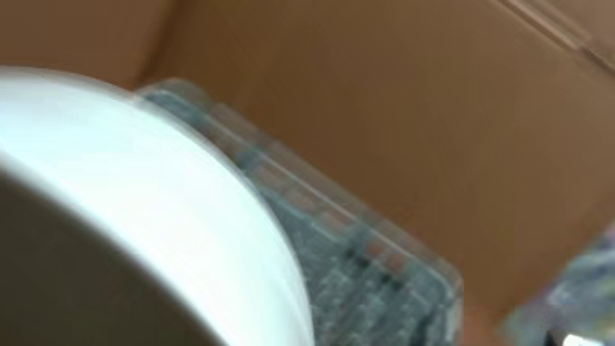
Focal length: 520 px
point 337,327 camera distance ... 61.8 centimeters.
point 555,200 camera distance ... 80.0 centimeters.
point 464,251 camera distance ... 86.9 centimeters.
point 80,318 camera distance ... 13.0 centimeters.
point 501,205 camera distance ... 82.7 centimeters.
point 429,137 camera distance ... 82.8 centimeters.
